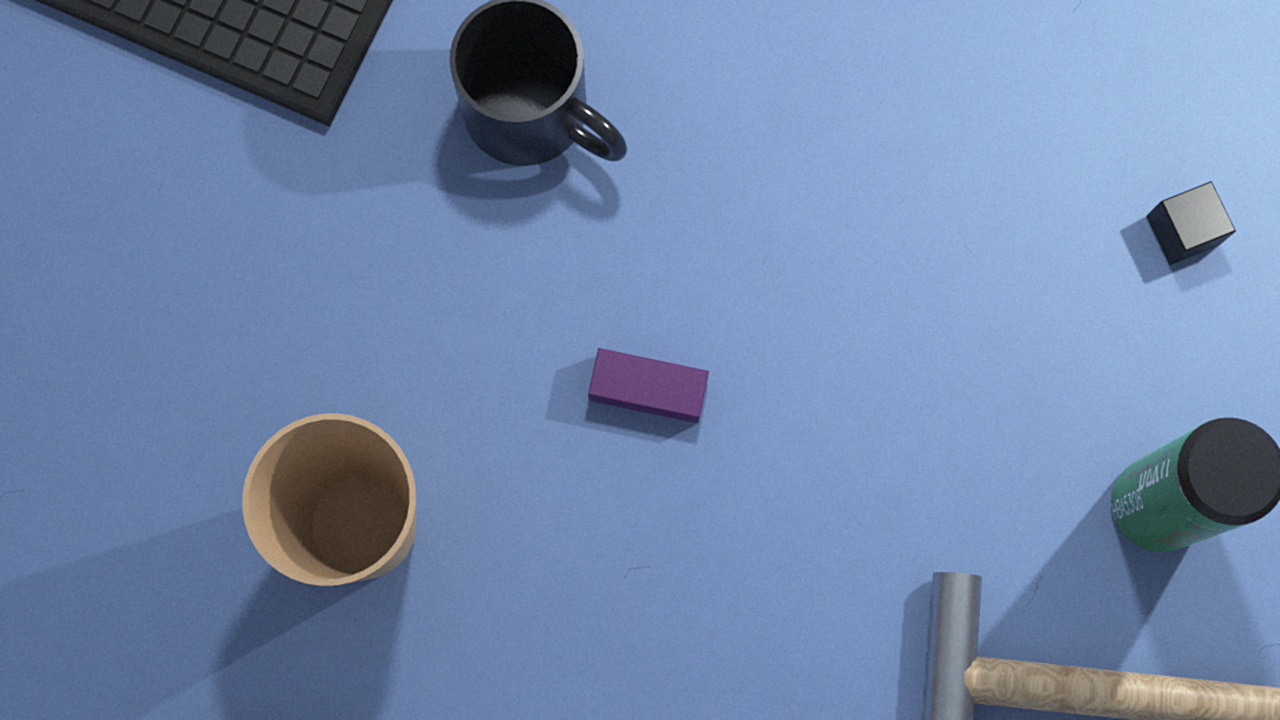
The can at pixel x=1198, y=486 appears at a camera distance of 88.8 cm.
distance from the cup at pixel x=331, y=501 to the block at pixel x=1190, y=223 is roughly 50.1 cm
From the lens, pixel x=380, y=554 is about 100.9 cm away.
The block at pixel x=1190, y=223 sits 102.1 cm from the camera.
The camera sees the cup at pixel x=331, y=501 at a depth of 101.4 cm.
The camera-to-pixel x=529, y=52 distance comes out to 106.9 cm.
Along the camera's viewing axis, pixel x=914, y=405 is 103.1 cm out.
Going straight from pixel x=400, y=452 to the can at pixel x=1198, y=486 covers 38.9 cm.
